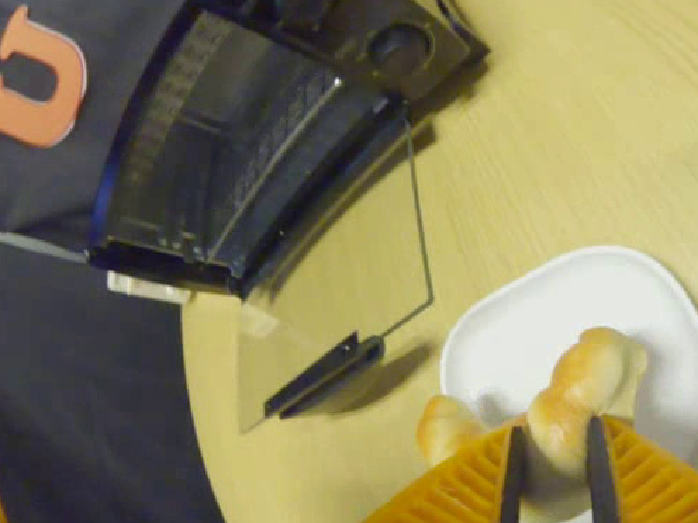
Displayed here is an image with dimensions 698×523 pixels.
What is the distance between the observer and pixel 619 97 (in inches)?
7.12

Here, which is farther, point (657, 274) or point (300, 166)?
point (300, 166)

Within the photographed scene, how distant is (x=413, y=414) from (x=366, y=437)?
0.055 metres

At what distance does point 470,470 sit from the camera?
0.365ft

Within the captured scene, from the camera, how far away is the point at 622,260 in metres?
0.161

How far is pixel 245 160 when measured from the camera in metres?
0.395

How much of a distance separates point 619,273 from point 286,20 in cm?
23.4

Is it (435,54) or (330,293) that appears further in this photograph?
(330,293)

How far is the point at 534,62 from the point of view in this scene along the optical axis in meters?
0.235

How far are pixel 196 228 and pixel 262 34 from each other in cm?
24.0

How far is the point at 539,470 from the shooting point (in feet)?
0.385

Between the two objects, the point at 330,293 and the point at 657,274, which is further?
the point at 330,293

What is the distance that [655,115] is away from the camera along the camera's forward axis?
16.3 centimetres

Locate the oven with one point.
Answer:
(266,117)

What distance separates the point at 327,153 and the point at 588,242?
0.213 m

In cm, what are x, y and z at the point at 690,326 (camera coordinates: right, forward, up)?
(12.3, 13.1, -3.0)

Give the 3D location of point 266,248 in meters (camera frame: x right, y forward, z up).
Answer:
(-0.075, 0.400, 0.012)

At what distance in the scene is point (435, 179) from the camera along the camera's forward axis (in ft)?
0.923
